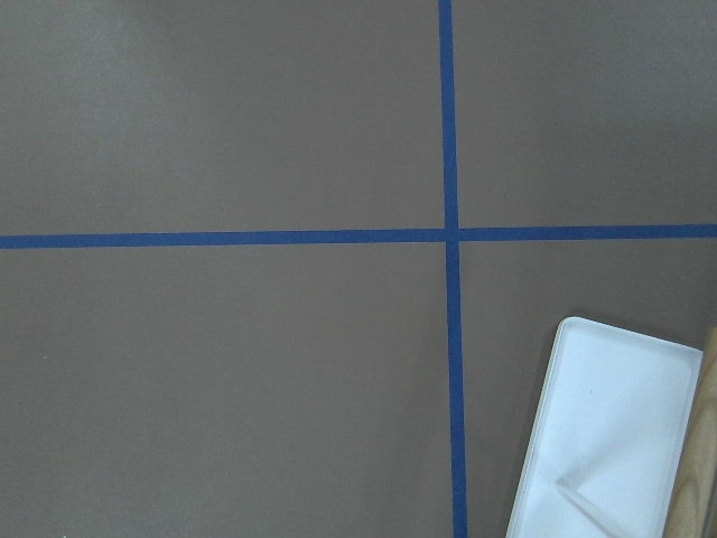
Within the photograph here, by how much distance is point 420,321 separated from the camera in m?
0.386

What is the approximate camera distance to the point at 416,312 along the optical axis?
0.387 m

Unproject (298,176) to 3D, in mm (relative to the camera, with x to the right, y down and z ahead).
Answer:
(-46, -73, 400)

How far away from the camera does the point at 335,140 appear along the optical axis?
401 mm

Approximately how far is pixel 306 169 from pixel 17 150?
0.757ft

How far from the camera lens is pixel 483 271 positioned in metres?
0.388

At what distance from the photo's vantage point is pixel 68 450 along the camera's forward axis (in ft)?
1.273

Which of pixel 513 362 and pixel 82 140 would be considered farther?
pixel 82 140

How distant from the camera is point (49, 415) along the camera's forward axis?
39.1 centimetres

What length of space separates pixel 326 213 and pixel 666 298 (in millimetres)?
258

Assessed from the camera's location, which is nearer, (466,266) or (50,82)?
(466,266)

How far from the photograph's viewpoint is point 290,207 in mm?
398

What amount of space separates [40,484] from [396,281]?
0.305 m

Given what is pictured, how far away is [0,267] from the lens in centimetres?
40.3

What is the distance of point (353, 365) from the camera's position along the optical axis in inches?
15.17

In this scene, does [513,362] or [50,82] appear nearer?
[513,362]

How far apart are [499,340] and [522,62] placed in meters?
0.214

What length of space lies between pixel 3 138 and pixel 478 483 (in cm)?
45.1

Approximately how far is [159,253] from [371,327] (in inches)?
6.74

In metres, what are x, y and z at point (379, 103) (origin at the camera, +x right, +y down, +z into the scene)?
(0.016, -0.130, 0.403)

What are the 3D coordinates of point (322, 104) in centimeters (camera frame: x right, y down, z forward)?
(-2.9, -13.0, 40.4)
